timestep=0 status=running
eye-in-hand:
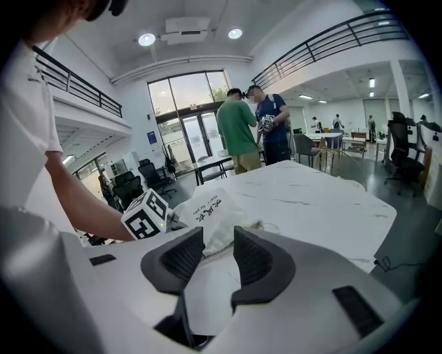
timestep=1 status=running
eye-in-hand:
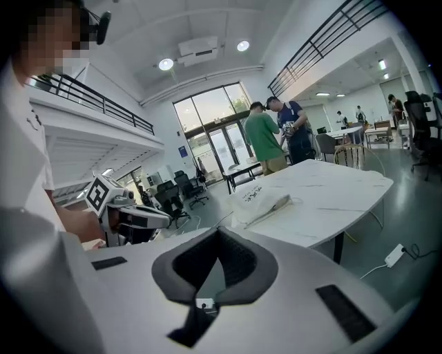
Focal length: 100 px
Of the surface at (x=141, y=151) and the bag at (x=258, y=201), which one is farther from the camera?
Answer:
the surface at (x=141, y=151)
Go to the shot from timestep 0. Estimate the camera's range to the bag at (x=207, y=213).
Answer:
0.33 metres
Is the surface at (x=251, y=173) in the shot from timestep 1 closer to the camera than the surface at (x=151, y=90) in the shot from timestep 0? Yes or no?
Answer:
yes
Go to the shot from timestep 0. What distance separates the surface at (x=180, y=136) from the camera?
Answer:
4.13 metres
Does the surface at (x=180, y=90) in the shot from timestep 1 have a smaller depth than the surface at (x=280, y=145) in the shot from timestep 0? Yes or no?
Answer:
no
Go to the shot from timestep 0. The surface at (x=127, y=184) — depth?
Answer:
1.38 metres
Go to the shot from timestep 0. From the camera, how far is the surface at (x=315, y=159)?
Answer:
1.73 metres
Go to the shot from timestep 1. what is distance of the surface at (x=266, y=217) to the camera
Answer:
0.38 metres
